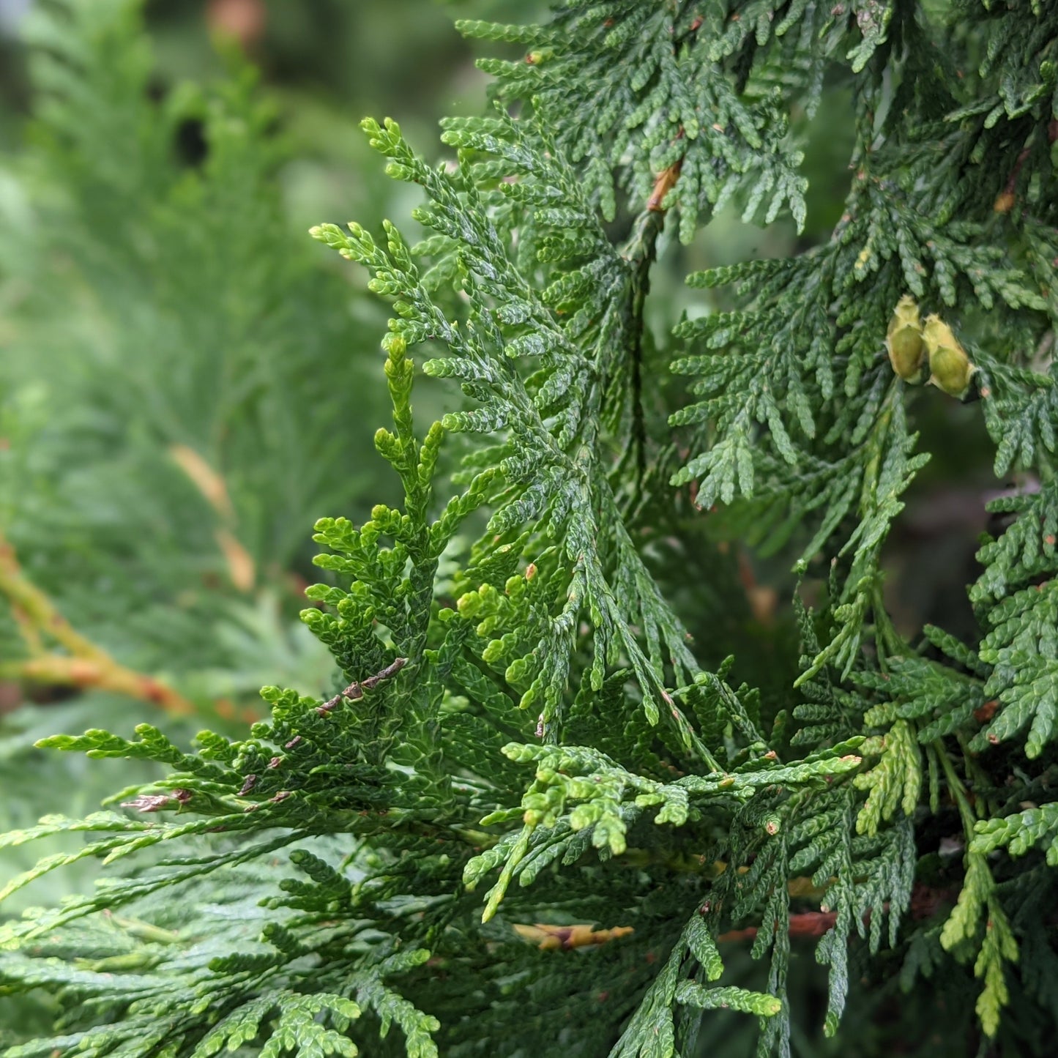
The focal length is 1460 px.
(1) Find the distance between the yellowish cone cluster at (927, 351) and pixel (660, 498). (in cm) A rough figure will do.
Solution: 4
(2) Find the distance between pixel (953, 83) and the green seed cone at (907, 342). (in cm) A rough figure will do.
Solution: 4
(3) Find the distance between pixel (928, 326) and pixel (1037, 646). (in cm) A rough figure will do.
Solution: 4
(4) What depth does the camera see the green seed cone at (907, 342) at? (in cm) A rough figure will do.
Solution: 18
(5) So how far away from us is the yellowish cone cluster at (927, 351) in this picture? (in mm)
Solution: 178
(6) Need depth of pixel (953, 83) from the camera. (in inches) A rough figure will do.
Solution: 7
